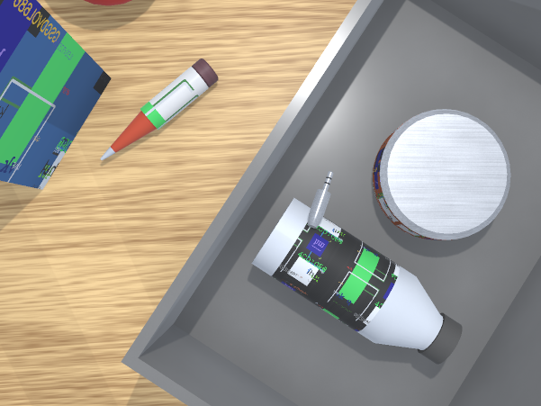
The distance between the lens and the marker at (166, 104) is 0.409 meters.
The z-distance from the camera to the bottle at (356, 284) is 0.368 meters.
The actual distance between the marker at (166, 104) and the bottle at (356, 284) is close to 0.172 meters.
